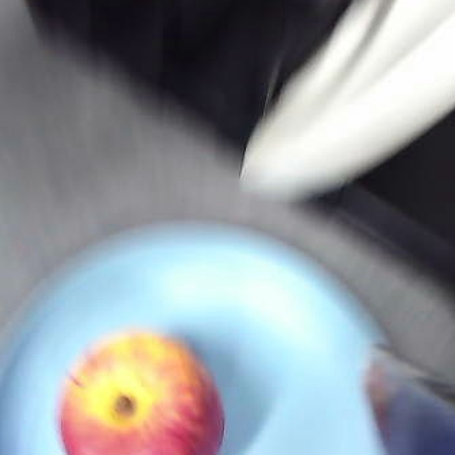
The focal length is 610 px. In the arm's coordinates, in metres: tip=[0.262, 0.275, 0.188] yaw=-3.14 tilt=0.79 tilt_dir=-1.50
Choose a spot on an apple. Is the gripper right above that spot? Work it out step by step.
Apple: pixel (141, 416)
Going straight down, the gripper lands at: (179, 429)
Error right in the image ≈ -0.015 m
Error up in the image ≈ 0.005 m
Image right, in the arm's axes = (cos(yaw), sin(yaw)) = (cos(-3.14), sin(-3.14)) = (-1.000, -0.002)
Image up, in the arm's axes = (-sin(yaw), cos(yaw)) = (0.002, -1.000)
Move = error right * image right + error up * image up = -0.015 * (-1.000, -0.002) + 0.005 * (0.002, -1.000) = (0.015, -0.005) m
Goal = tip + move = (0.262, 0.275) + (0.015, -0.005) = (0.277, 0.270) m
Distance to move = sqrt(0.015^2 + (-0.005)^2) = 0.016 m
Lined up (within 0.02 m)? 0.016 < 0.02, so yes
